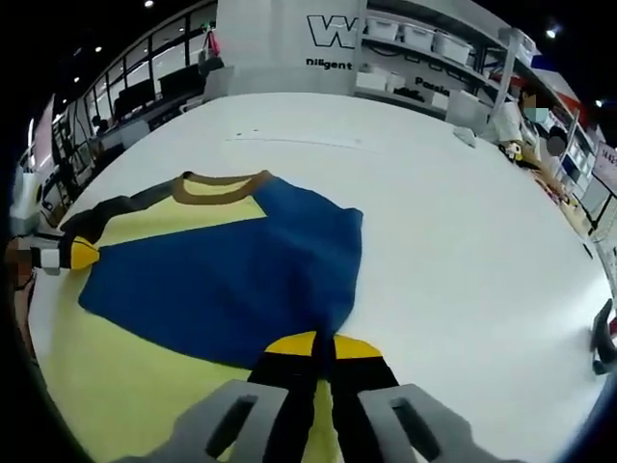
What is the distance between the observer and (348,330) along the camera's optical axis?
5.01 inches

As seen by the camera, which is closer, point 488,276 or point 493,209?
point 488,276

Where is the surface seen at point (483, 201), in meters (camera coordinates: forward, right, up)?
(0.256, 0.274, 0.068)

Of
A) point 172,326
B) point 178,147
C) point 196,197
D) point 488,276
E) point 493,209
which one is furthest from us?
point 178,147

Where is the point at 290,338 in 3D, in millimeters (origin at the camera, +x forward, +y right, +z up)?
(97, -15, -50)

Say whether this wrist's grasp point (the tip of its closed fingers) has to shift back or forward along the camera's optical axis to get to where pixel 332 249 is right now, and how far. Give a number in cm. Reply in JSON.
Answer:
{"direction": "forward", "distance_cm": 3.2}

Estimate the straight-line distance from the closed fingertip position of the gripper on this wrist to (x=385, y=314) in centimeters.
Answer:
3.7

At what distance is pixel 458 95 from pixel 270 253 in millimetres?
2244

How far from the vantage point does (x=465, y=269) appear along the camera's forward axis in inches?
6.50

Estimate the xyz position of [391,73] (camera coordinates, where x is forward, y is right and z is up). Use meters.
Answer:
(1.327, 0.670, 1.567)

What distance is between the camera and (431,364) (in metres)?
0.110

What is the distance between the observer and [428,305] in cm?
14.1

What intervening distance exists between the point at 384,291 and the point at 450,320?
64mm

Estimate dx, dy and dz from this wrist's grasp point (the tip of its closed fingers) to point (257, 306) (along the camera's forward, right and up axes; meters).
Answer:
(0.001, -0.053, 0.012)

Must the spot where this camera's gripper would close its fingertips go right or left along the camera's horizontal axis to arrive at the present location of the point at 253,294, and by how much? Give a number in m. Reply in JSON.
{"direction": "left", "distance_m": 0.058}

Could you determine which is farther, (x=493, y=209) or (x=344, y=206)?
(x=493, y=209)

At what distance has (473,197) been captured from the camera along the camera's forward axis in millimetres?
259

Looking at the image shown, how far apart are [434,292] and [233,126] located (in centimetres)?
48.3

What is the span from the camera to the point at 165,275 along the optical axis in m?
0.135

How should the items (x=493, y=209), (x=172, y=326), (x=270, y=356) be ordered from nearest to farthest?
(x=270, y=356) < (x=172, y=326) < (x=493, y=209)

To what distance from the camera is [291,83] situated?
76.4 centimetres

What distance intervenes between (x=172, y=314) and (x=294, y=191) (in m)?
0.165

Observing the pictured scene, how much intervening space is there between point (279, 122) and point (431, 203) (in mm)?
364

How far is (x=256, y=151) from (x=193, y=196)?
0.132 meters

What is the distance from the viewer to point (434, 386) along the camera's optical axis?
0.323ft

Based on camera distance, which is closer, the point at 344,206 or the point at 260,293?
the point at 260,293

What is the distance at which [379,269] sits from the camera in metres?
0.161
